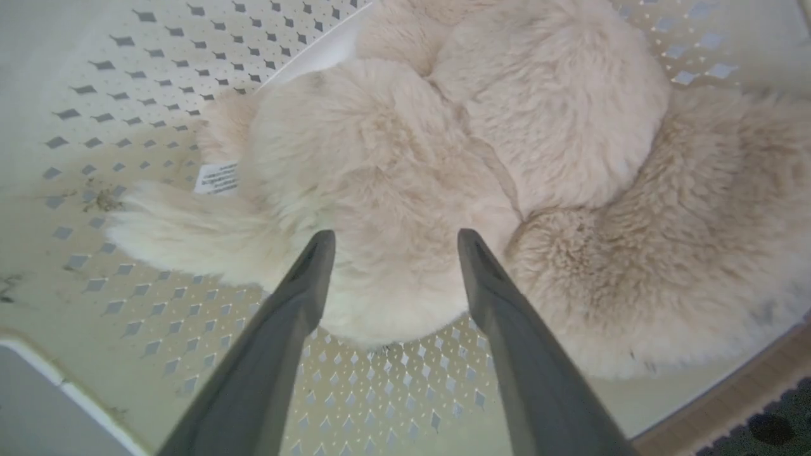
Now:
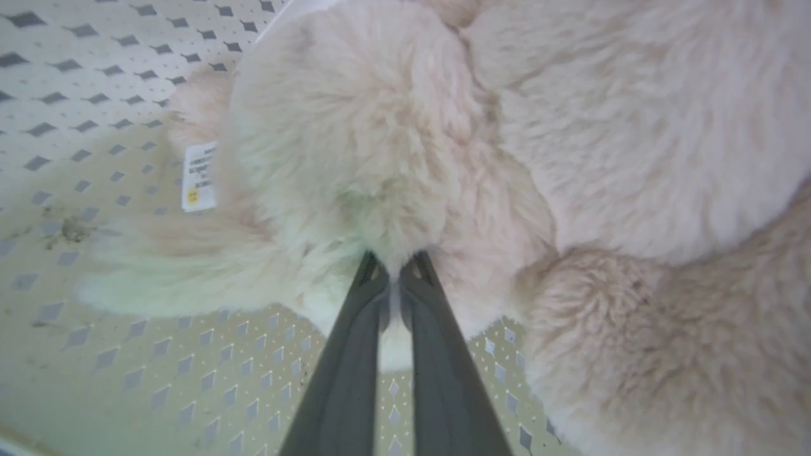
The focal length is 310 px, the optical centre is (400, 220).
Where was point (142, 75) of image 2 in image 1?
[184, 89]
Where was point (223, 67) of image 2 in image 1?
[244, 91]
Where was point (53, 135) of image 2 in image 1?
[110, 124]
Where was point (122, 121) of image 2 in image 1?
[159, 122]
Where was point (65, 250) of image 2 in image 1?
[96, 215]
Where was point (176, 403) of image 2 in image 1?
[164, 356]
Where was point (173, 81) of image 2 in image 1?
[205, 97]
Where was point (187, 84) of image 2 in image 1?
[213, 101]
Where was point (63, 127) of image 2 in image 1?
[118, 119]
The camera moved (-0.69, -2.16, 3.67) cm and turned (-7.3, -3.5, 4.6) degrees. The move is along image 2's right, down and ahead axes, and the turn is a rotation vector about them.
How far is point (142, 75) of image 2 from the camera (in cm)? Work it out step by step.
In image 1: (184, 89)
Lens distortion: small
With the camera's turn undone = (184, 89) rotated by (7.3, 3.5, -4.6) degrees = (188, 64)
Shift in x = 188 - 142 = 46 px
Pixels from centre = 188 - 400 = -212 px
Depth = (focal length * move right - pixels from centre * move ahead) / shift = (310 * (-0.69) - (-212) * 3.67) / 46 = (-213.9 - (-778.04)) / 46 = 564.14 / 46 = 12.3 cm
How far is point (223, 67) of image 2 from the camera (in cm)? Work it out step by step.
In image 1: (244, 91)
Lens distortion: small
With the camera's turn undone = (244, 91) rotated by (7.3, 3.5, -4.6) degrees = (247, 60)
Shift in x = 247 - 223 = 24 px
Pixels from centre = 247 - 400 = -153 px
Depth = (focal length * move right - pixels from centre * move ahead) / shift = (310 * (-0.69) - (-153) * 3.67) / 24 = (-213.9 - (-561.51)) / 24 = 347.61 / 24 = 14.5 cm
